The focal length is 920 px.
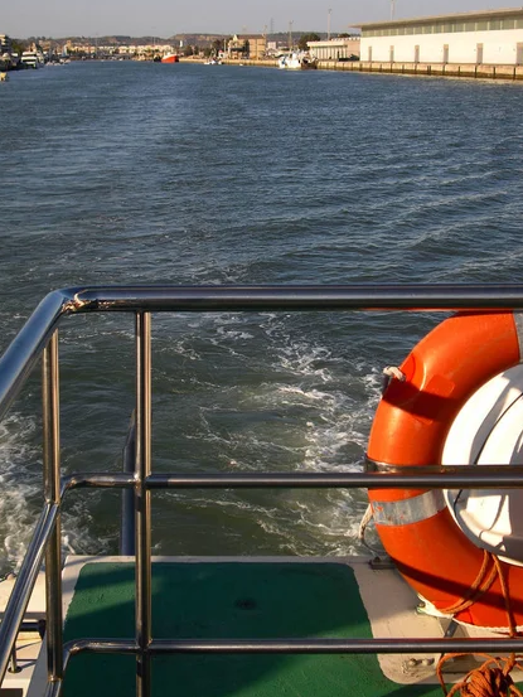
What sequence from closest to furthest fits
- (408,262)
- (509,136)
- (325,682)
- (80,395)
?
(325,682) < (80,395) < (408,262) < (509,136)

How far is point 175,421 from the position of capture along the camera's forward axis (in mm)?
8729

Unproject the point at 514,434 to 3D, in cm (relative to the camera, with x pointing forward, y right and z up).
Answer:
(239, 66, -22)

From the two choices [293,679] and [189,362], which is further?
[189,362]

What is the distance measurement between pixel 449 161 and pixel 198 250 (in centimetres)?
1162

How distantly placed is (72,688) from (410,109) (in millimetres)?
42511

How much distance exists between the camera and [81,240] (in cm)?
1556

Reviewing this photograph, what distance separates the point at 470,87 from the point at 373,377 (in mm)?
50990

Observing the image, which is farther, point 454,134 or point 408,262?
point 454,134

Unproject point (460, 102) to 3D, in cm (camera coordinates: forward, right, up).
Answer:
(4520, 978, 1207)

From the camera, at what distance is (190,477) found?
161cm

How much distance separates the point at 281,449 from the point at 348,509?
1126 millimetres

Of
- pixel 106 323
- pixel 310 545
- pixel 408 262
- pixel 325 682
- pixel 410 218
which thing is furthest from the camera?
pixel 410 218

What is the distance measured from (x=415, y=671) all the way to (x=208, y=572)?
69 centimetres

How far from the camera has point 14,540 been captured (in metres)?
6.74

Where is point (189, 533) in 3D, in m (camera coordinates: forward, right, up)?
(7.13, -0.55, -1.43)

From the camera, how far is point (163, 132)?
32.1m

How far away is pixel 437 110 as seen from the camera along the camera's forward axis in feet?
136

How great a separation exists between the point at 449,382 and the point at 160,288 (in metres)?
0.98

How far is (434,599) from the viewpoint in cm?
247

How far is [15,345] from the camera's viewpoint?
137 cm

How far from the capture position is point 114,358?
10.2 metres

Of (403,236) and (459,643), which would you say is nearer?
(459,643)
